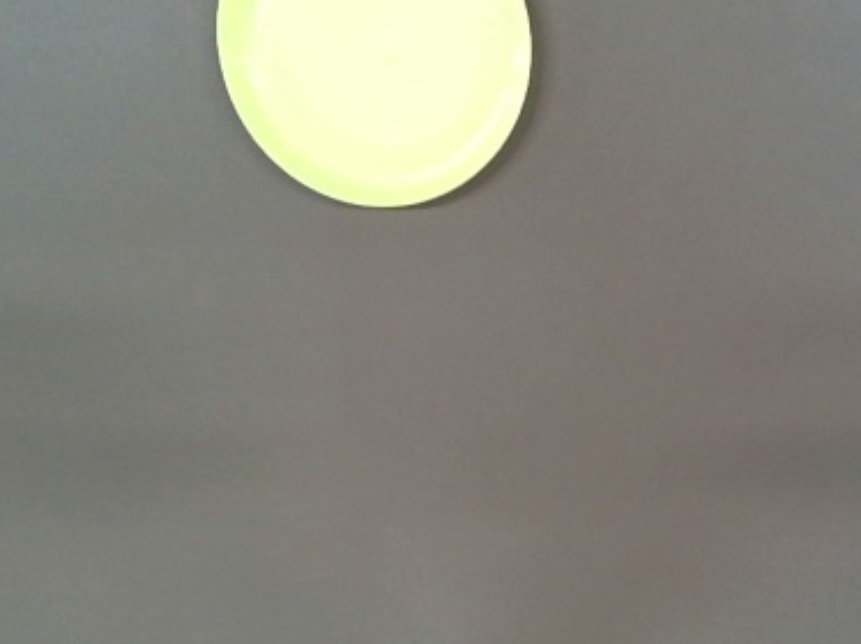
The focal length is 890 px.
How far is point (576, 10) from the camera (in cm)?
53.3
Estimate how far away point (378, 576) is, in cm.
66.8
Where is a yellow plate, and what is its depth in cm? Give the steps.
Location: (376, 28)
Edge pixels: (217, 40), (530, 40)
Size in pixels = 530 - 217 = 313 px
Real size ≈ 18.5 cm
Depth = focal length · real size / size in pixels = 890 · 18.5 / 313 = 52.6 cm
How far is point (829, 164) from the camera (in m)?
0.565
